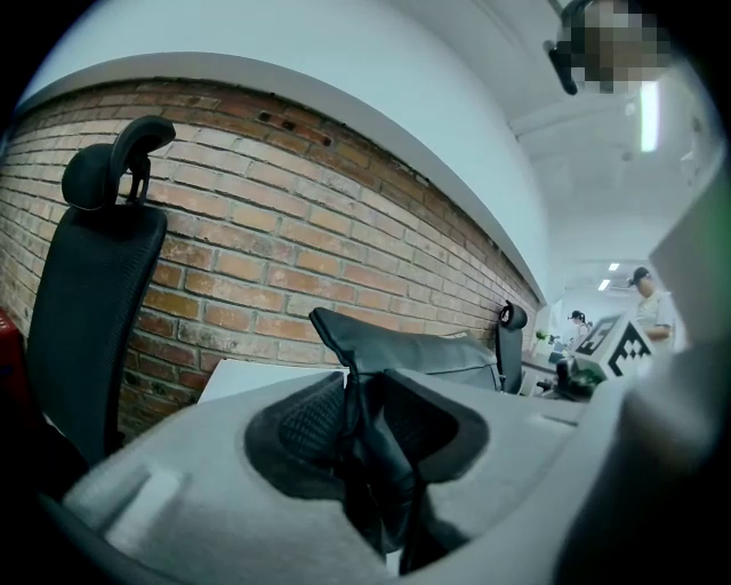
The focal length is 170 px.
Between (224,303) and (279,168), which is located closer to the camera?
(224,303)

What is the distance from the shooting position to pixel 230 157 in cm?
28.9

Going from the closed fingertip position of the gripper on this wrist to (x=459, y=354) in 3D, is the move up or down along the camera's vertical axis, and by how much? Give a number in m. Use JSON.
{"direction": "down", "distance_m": 0.020}

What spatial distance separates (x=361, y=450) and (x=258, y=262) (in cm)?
39.7

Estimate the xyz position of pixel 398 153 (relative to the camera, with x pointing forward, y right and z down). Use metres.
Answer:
(0.455, 0.103, -0.431)

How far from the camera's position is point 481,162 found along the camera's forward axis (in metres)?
0.541

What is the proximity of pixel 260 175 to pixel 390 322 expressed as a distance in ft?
1.798

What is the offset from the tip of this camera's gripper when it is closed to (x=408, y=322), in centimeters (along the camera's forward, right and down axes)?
(47.1, 14.1, 6.0)

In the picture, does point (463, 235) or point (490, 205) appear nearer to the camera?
point (490, 205)

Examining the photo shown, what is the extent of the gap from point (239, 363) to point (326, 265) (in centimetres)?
31.8

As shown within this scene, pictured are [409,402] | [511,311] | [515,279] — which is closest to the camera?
[409,402]

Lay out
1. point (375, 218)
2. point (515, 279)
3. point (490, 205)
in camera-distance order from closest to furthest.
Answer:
point (375, 218), point (490, 205), point (515, 279)

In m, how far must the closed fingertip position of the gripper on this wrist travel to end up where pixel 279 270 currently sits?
0.355

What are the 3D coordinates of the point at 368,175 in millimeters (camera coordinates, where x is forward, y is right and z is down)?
(470, 9, -352)

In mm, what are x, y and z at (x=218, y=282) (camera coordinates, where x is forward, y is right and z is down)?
(314, -324, -16)

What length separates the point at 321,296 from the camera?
430 millimetres

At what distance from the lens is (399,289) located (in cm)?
55.0

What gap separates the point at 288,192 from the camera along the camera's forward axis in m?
0.371

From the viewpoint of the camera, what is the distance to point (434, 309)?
643 mm

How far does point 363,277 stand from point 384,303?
108 mm

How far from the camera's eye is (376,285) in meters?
0.508

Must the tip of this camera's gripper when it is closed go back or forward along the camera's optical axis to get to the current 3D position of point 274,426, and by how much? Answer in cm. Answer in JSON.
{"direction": "back", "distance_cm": 6.3}

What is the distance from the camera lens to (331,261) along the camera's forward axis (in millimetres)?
438

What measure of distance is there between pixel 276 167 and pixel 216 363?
0.499m

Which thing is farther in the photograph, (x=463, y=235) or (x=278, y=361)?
(x=463, y=235)

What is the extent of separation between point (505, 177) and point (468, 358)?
1.047 meters

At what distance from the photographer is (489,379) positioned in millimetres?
176
